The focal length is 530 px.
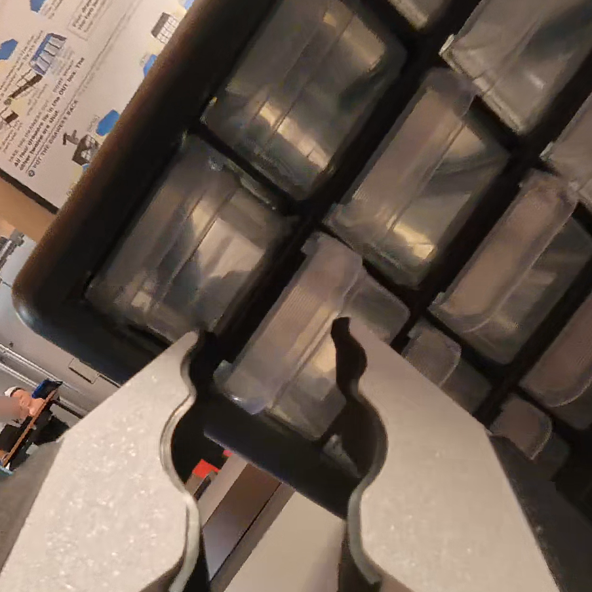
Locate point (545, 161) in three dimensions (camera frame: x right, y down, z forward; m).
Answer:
(0.080, -0.040, 0.185)

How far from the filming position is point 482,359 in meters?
0.188

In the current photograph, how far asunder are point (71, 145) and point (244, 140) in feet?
1.386

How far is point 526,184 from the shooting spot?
18.3cm

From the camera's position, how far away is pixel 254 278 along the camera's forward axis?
165 millimetres

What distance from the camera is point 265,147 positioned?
161 mm

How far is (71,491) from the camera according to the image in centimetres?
7.8

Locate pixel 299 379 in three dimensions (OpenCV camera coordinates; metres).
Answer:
(0.001, 0.029, 0.170)

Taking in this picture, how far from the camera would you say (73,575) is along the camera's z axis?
0.208 ft

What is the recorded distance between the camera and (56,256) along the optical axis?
0.462ft

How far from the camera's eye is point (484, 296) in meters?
0.179

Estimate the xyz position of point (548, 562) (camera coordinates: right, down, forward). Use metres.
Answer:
(0.034, 0.037, 0.068)

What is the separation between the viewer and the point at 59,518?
0.238ft
